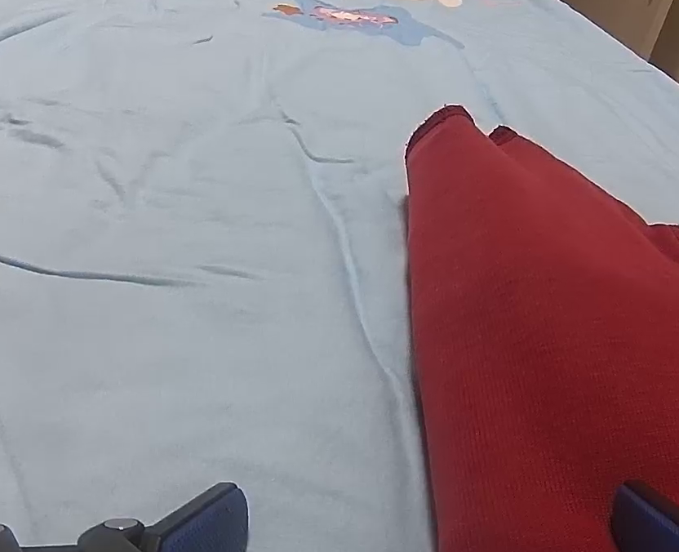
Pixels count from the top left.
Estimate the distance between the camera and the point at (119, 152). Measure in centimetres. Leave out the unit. 33.6
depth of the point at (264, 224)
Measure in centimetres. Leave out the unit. 29.2
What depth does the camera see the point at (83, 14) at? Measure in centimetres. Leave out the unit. 58.9
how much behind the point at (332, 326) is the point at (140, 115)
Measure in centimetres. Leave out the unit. 14.3
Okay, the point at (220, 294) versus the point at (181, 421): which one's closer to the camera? point at (181, 421)
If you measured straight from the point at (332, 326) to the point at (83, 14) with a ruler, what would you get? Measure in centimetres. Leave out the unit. 54.8
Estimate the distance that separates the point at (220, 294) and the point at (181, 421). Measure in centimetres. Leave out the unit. 6.9
